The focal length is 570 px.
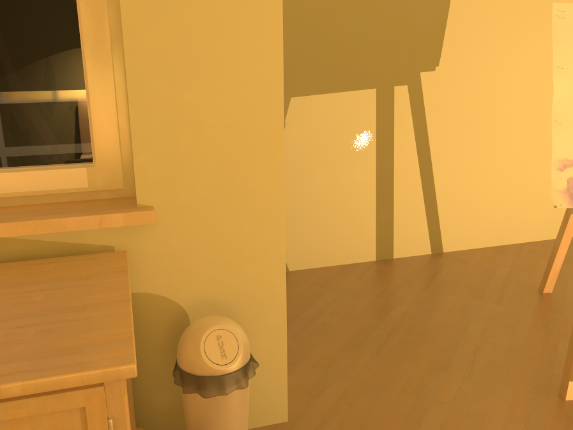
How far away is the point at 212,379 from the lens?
158cm

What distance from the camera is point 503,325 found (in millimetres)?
2739

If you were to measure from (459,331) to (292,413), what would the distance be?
101 centimetres

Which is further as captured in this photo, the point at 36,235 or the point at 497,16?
the point at 497,16

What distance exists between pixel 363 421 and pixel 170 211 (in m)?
1.03

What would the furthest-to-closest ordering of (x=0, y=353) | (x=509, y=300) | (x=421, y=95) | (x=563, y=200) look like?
(x=421, y=95), (x=509, y=300), (x=563, y=200), (x=0, y=353)

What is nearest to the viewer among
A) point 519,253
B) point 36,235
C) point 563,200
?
point 36,235

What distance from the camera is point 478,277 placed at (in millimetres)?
3321

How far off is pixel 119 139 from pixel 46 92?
0.25m

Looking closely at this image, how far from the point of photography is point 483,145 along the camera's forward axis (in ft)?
11.9

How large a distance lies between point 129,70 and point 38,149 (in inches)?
15.6

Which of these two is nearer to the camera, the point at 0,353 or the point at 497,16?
the point at 0,353

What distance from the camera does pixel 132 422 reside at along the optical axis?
1.77 metres

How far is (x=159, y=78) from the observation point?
1616 millimetres

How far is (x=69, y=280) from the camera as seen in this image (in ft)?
4.81

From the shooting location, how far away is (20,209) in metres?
1.68

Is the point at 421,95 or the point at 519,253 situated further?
the point at 519,253

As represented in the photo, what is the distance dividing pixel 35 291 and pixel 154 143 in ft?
1.74

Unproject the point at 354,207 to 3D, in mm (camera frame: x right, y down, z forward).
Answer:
(419, -47, 3470)

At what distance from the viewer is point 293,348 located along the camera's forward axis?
8.37 feet

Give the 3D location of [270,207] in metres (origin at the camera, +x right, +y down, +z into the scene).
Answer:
(-0.05, -0.02, 1.82)

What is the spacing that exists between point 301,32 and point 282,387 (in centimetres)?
195

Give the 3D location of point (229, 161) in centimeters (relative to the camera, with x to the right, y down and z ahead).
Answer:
(-17, -16, 174)
